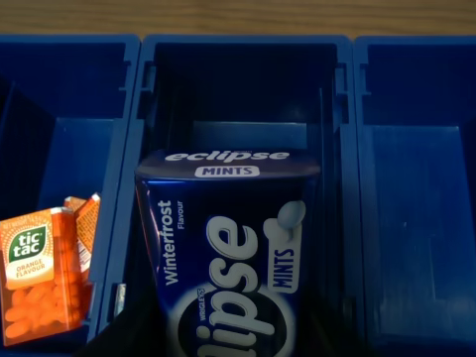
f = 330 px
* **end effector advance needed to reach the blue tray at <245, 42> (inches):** 3.7
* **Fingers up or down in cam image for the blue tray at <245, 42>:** up
